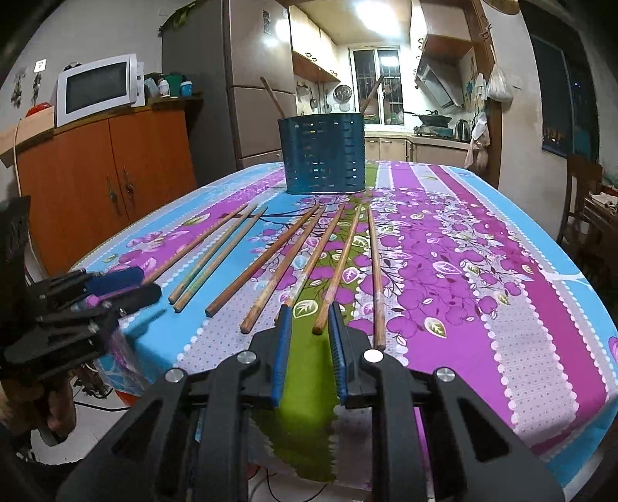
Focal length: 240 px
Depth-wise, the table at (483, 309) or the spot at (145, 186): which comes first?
table at (483, 309)
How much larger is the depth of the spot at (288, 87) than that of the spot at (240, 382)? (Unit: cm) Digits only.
108.9
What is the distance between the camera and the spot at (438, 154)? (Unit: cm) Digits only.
142.2
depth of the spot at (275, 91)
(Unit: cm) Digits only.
105.5
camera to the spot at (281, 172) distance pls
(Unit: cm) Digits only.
63.4
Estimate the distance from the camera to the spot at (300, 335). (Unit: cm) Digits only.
14.4
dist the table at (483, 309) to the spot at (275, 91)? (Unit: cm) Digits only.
134.5
